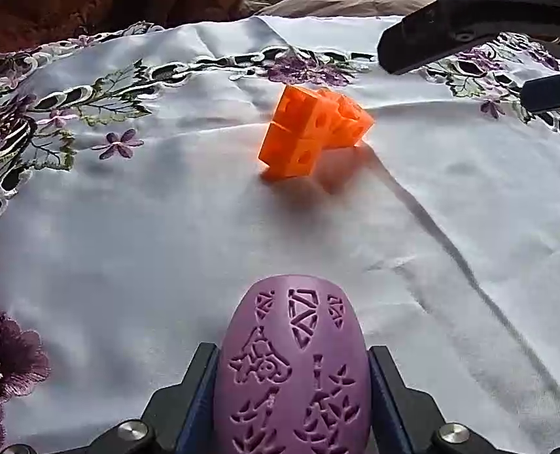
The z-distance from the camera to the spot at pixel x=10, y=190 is 0.173 m.
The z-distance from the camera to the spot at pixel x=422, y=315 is 0.139 m.
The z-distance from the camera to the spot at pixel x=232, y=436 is 0.089 m.
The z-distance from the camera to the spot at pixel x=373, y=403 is 0.096 m.
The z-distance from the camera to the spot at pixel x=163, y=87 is 0.251 m.
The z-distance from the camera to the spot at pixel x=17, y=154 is 0.197 m.
